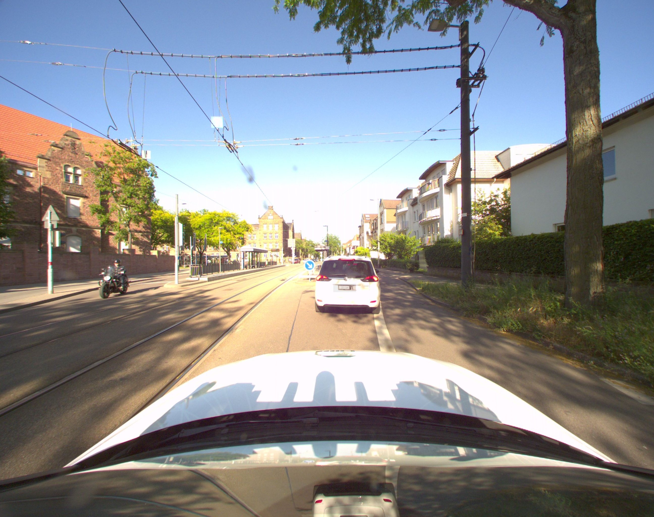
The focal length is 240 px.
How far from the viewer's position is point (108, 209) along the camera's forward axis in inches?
1225

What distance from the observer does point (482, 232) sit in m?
17.4

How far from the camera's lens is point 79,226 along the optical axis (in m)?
30.8

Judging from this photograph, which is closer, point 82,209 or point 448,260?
point 448,260

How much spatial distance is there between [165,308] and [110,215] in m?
32.3

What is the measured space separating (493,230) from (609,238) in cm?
978

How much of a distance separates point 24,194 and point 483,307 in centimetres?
4482

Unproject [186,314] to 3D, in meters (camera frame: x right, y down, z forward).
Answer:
(-4.15, 1.63, 7.01)

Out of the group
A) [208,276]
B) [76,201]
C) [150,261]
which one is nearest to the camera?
[208,276]

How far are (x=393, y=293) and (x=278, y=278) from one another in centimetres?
1107

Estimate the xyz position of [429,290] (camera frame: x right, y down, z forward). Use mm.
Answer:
(4167, 1414, 10422)

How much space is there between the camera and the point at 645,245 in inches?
244

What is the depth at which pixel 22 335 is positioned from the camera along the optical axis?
541 centimetres

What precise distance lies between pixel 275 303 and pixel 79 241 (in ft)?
124

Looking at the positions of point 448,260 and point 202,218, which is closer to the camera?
point 448,260

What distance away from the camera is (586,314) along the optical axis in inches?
173

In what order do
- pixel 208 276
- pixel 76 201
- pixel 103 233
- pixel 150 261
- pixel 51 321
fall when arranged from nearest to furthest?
pixel 51 321
pixel 208 276
pixel 150 261
pixel 76 201
pixel 103 233

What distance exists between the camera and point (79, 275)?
19.0 metres

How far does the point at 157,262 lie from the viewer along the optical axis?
97.7 ft

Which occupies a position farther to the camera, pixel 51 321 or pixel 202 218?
pixel 202 218

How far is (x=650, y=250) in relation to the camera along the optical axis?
6.10 meters

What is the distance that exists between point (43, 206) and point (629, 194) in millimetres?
49758

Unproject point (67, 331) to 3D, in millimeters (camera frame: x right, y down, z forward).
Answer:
(-6041, 1675, 5604)
